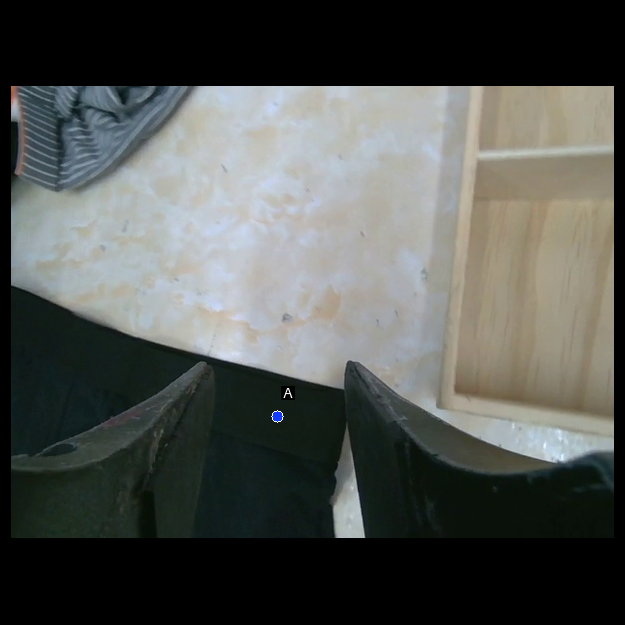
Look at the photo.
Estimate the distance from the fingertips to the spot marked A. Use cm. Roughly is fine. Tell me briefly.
Something like 10cm.
